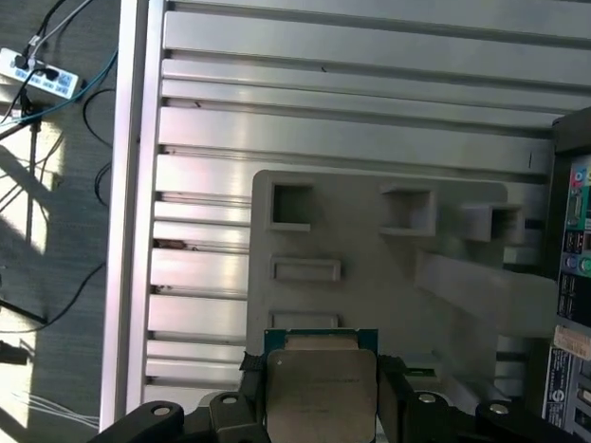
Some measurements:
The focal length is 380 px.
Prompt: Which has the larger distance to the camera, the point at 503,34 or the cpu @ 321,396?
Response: the point at 503,34

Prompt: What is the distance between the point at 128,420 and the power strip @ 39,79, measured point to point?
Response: 127.7 centimeters

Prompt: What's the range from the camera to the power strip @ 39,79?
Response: 107.0 centimeters

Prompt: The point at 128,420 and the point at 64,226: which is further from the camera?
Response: the point at 64,226

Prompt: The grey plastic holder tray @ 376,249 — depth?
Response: 31.5 centimeters

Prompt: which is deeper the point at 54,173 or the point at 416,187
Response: the point at 54,173

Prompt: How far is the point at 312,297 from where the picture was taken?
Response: 31.3 centimeters

